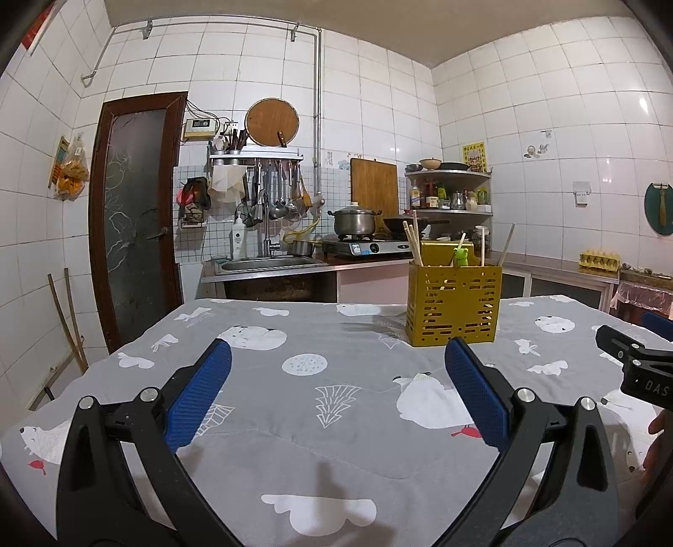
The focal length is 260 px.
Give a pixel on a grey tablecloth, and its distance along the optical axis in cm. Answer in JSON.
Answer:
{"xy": [337, 404], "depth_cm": 25.1}

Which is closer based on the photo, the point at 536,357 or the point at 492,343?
the point at 536,357

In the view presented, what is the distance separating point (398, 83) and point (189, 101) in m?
1.800

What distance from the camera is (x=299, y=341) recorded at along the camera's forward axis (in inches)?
16.03

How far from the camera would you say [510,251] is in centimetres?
174.3

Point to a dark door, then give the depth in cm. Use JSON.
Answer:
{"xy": [135, 211], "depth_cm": 120.8}

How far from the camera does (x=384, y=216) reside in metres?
1.955

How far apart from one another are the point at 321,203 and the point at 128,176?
130.3cm

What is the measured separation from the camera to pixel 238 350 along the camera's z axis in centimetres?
36.2

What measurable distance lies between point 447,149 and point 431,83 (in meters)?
0.803

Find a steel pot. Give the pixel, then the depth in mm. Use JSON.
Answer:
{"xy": [354, 221], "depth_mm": 1444}

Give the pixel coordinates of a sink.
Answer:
(265, 265)

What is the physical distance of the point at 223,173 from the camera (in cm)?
127.6

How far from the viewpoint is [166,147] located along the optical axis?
1.225 metres

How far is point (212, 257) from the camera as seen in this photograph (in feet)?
4.808

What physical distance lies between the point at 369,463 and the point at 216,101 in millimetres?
1873

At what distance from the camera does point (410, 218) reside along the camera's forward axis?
1549 millimetres

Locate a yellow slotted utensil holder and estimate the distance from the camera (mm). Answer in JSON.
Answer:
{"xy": [453, 307], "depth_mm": 375}

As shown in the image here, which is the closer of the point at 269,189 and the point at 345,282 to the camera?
the point at 345,282

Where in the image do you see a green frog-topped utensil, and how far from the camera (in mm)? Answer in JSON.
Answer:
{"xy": [461, 255], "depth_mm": 357}

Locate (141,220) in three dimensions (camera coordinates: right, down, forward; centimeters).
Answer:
(-118.9, -28.9, 123.8)

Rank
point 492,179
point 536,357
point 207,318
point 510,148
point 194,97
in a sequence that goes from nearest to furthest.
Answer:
point 536,357 → point 207,318 → point 194,97 → point 510,148 → point 492,179

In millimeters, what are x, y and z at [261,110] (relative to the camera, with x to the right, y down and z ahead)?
(-494, -1038, 1437)
